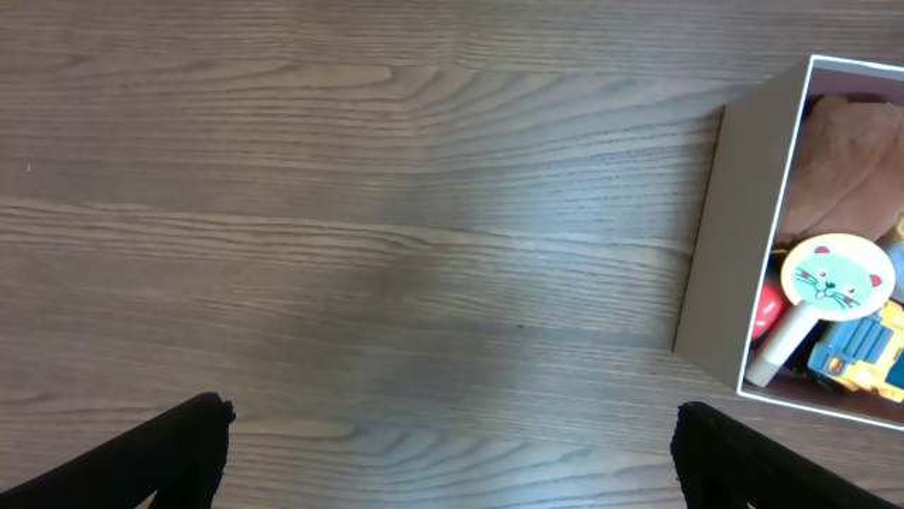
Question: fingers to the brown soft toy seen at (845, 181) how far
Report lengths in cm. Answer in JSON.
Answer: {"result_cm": 28.0}

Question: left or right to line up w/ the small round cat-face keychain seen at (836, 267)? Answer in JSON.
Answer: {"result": "right"}

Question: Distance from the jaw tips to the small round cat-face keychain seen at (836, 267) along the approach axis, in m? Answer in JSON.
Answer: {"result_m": 0.158}

